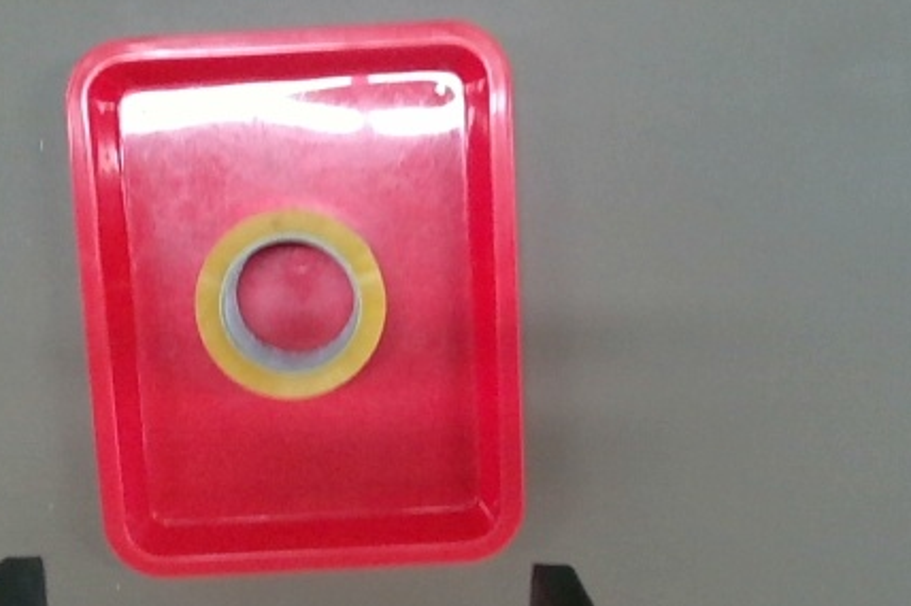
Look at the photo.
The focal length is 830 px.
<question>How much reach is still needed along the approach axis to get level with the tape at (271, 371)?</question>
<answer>322mm</answer>
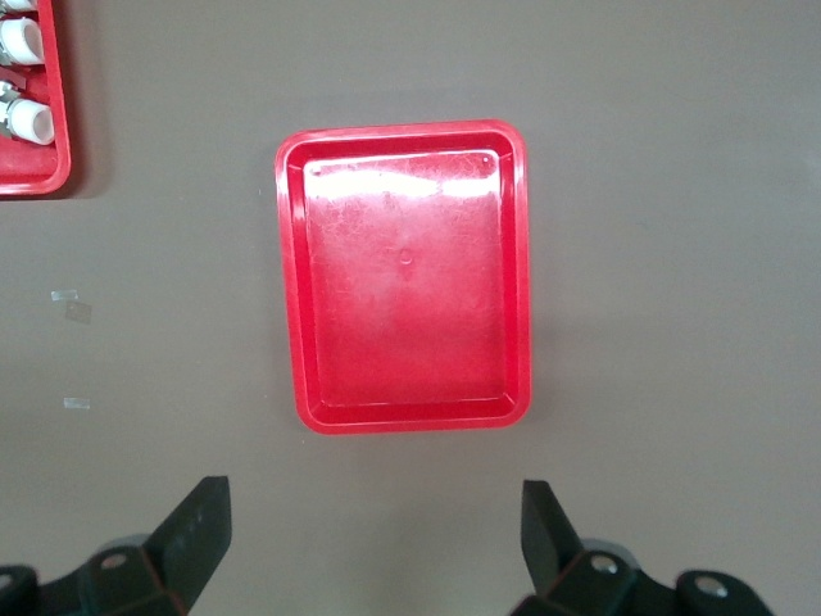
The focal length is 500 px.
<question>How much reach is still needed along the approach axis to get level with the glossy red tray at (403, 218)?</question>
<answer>407mm</answer>
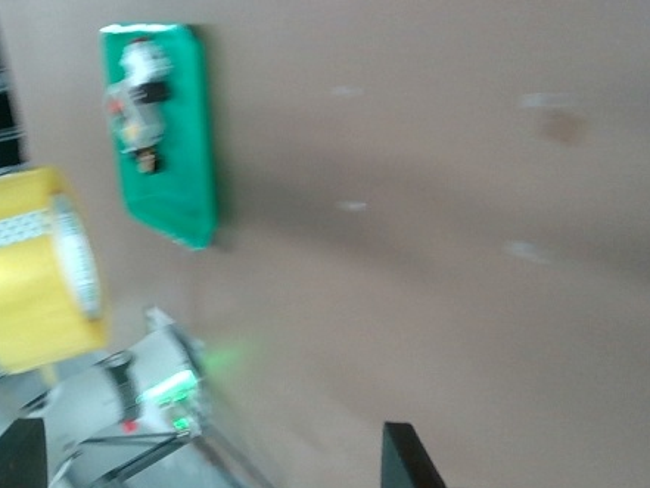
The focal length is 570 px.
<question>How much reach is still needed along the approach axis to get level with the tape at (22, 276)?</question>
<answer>122mm</answer>
